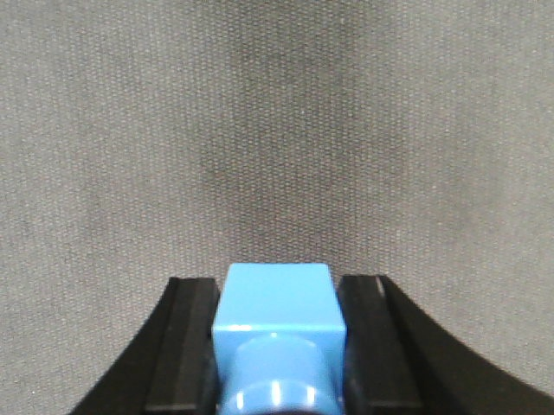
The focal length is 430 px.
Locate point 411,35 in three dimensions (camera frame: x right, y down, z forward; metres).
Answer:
(0.055, -0.064, 0.175)

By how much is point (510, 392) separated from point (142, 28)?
172mm

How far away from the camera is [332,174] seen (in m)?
0.183

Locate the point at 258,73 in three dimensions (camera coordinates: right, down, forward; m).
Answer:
(-0.007, -0.050, 0.177)

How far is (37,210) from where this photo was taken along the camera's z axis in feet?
0.613

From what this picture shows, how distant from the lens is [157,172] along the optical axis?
18.4 cm

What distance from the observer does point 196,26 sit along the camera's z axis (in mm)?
175

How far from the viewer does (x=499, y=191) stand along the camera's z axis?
18.4cm

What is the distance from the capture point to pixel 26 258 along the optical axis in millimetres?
190

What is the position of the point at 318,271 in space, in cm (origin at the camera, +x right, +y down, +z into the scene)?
(1.1, 2.0, 10.9)

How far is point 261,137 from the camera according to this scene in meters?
0.181

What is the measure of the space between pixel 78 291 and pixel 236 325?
0.438 feet

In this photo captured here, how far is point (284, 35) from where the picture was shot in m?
0.175

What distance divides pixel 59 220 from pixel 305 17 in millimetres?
135

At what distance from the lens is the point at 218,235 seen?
0.188 m

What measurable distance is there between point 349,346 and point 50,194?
153 mm

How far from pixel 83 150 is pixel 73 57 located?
0.038 meters
